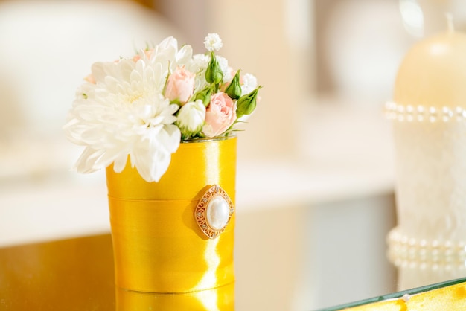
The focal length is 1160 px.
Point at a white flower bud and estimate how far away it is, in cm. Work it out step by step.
Position in the image: (191, 118)
Endpoints: (184, 138), (198, 100)
Apparent span = √((198 - 184)² + (138 - 100)²) = 40 px
Physical span ≈ 2.3 cm
Distance = focal length · physical span / apparent span = 1160 · 2.3 / 40 = 66.7 cm
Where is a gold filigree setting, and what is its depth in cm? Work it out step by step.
Position in the image: (214, 211)
Endpoints: (209, 238), (218, 185)
Apparent span = √((218 - 209)² + (238 - 185)²) = 54 px
Physical span ≈ 3.1 cm
Distance = focal length · physical span / apparent span = 1160 · 3.1 / 54 = 66.6 cm
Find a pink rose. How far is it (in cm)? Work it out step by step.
Position in the image: (219, 114)
Endpoints: (211, 137), (226, 94)
Apparent span = √((226 - 211)² + (137 - 94)²) = 46 px
Physical span ≈ 2.6 cm
Distance = focal length · physical span / apparent span = 1160 · 2.6 / 46 = 65.6 cm
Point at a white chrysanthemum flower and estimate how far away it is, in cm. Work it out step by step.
Position in the image: (126, 117)
Endpoints: (115, 170), (142, 57)
Apparent span = √((142 - 115)² + (170 - 57)²) = 116 px
Physical span ≈ 6.6 cm
Distance = focal length · physical span / apparent span = 1160 · 6.6 / 116 = 66.0 cm
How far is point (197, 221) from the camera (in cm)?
68.0
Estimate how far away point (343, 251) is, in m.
0.816
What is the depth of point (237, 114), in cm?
68.9
